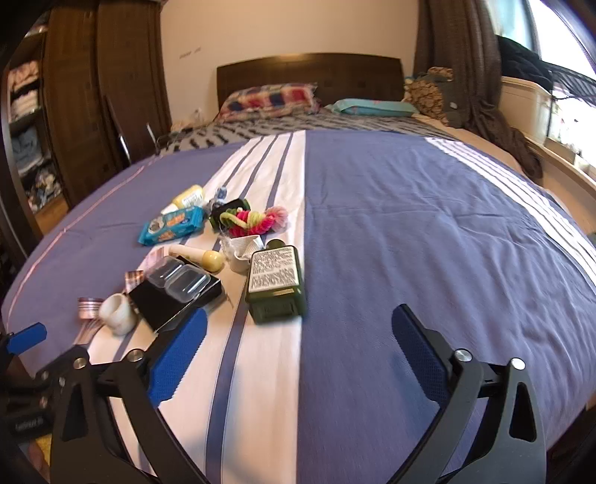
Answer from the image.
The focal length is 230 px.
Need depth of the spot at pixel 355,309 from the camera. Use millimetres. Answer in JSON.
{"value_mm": 162}
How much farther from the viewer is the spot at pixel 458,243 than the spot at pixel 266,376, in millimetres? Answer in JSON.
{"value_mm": 85}
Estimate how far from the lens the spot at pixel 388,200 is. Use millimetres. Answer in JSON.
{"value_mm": 302}
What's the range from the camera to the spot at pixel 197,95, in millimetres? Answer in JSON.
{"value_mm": 1552}
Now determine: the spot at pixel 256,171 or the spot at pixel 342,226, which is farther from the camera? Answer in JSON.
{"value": "spot at pixel 256,171"}
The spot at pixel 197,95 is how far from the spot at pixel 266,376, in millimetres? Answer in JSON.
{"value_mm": 2163}
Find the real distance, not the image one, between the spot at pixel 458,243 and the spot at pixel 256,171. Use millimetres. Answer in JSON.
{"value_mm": 386}
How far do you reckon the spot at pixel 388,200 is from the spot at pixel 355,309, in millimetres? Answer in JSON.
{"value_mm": 198}
